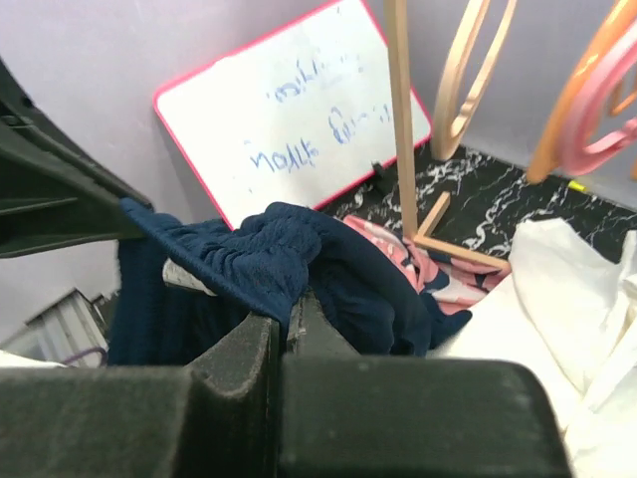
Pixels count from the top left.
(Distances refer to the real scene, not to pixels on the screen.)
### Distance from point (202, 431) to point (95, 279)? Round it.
0.84 metres

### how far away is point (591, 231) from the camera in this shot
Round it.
0.64 metres

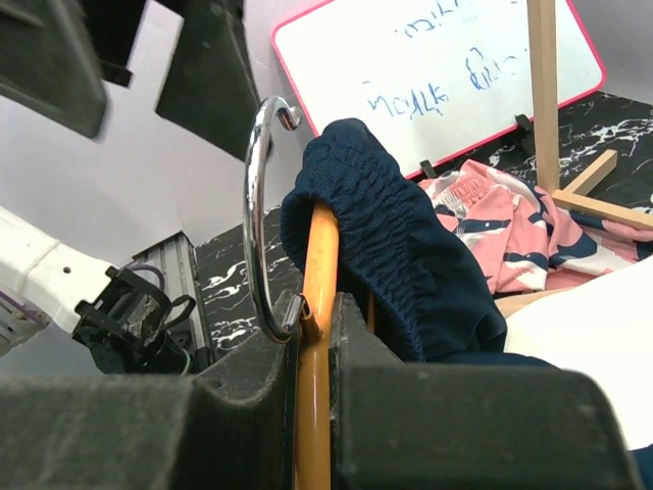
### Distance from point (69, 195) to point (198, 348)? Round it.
0.36 metres

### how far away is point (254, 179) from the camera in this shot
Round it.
0.09 metres

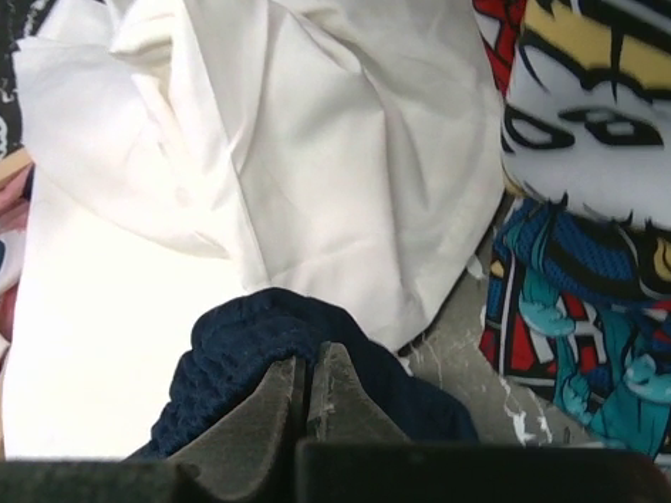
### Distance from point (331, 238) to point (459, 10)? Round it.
0.16 metres

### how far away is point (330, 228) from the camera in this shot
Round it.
0.34 metres

